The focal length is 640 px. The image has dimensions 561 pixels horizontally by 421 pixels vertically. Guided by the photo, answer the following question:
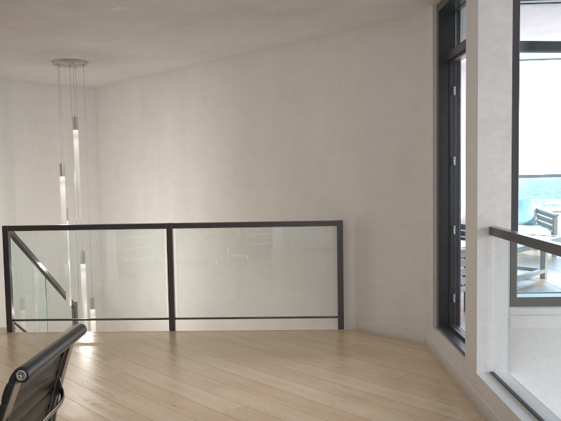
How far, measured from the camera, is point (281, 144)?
6.40 m

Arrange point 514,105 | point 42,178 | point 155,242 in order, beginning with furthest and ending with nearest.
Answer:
point 42,178
point 155,242
point 514,105

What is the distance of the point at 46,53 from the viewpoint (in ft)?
21.0

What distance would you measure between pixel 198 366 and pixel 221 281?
1.21 metres

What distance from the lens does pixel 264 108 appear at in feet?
21.5

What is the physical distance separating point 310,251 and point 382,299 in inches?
30.5

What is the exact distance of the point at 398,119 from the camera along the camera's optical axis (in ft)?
17.7

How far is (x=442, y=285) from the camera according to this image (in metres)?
4.99

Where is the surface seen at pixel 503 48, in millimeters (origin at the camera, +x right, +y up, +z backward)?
(1313, 955, -3805)

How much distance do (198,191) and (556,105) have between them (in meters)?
4.37

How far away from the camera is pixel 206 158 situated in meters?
7.27

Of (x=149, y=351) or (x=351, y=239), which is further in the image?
(x=351, y=239)

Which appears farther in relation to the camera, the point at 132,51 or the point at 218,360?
the point at 132,51

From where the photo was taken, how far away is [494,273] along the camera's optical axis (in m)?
3.86

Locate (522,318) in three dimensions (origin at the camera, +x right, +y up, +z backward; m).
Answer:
(1.28, -0.57, -3.40)

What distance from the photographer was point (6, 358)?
16.5 feet

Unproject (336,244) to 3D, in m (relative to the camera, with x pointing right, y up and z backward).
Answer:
(0.52, -0.32, -5.96)

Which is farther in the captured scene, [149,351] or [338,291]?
[338,291]

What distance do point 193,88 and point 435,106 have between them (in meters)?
3.33

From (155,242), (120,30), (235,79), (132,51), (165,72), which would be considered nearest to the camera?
(120,30)

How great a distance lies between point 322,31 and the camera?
225 inches

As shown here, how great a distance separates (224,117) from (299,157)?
123 centimetres

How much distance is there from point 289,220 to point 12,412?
485cm
